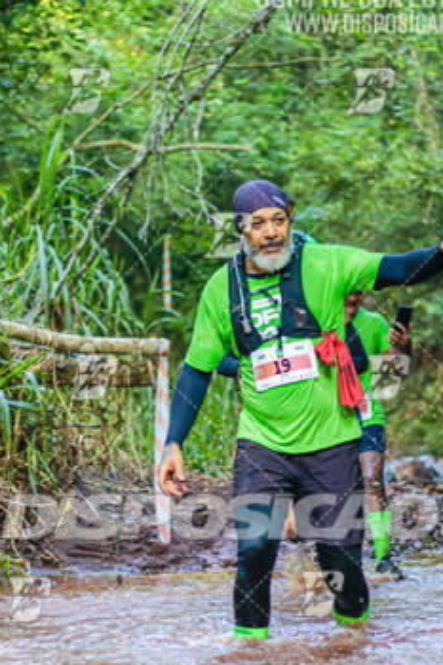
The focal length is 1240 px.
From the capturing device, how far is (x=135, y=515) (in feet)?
25.3

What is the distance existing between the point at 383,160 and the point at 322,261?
13.4 metres

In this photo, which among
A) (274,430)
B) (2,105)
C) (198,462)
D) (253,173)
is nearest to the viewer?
(274,430)

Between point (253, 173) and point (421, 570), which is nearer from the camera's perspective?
point (421, 570)

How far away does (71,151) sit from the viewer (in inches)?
300

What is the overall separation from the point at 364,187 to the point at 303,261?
14175 mm

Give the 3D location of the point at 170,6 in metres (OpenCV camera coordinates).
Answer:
(-0.66, -4.19, 16.30)

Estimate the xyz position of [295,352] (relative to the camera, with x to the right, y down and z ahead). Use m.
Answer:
(0.28, 0.08, 4.67)

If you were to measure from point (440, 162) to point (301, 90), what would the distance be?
2539mm

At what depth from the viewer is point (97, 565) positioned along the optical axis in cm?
675

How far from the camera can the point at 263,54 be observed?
16.9 meters

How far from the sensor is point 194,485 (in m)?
8.93

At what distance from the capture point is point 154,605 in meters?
5.65

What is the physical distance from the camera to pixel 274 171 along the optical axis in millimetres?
17003

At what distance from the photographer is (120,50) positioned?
16.2 meters

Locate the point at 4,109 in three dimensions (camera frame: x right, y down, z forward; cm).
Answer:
(-229, -236, 1331)

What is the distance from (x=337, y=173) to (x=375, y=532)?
11.5 m

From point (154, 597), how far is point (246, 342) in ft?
5.72

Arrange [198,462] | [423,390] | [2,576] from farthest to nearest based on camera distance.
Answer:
[423,390] > [198,462] > [2,576]

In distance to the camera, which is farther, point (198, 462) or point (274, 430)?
point (198, 462)

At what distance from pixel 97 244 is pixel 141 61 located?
8.39 metres

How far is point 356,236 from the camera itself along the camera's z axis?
1907cm

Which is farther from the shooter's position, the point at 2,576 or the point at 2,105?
the point at 2,105
